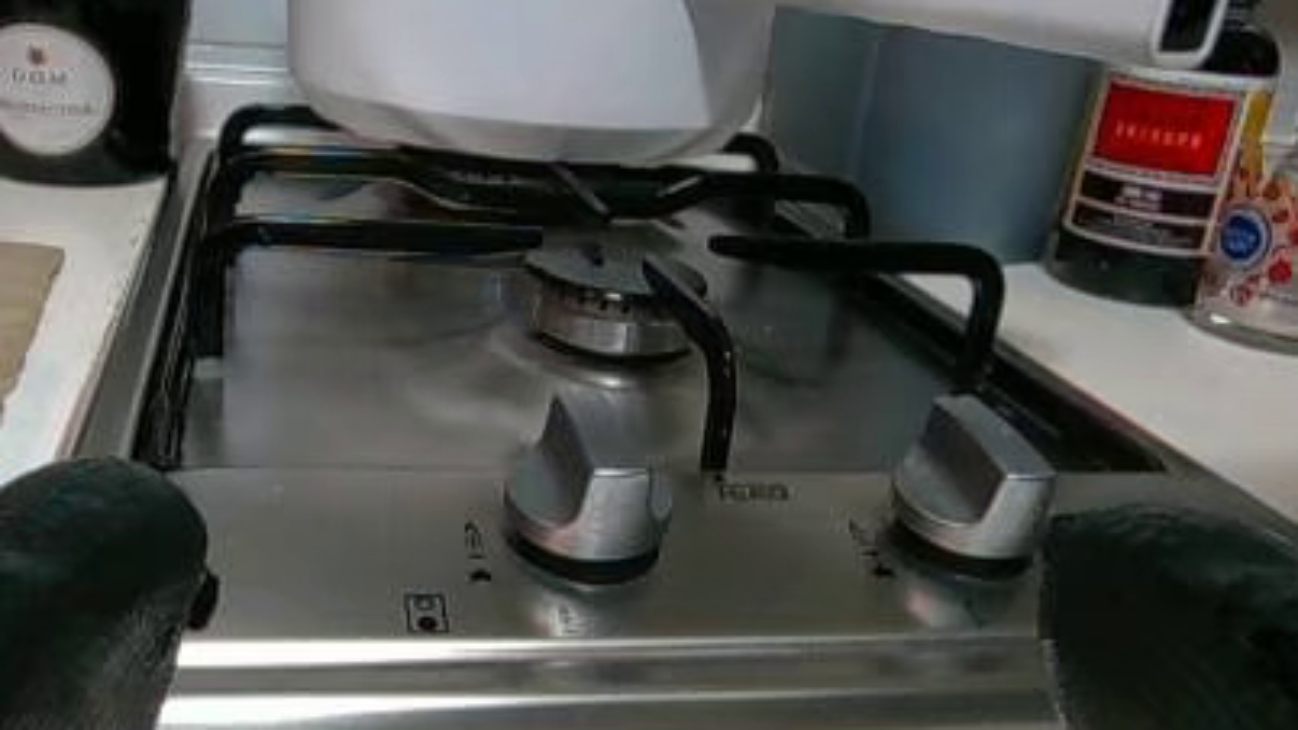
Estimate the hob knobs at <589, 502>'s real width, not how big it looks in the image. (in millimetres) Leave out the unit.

32

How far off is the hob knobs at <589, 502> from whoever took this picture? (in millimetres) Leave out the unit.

230

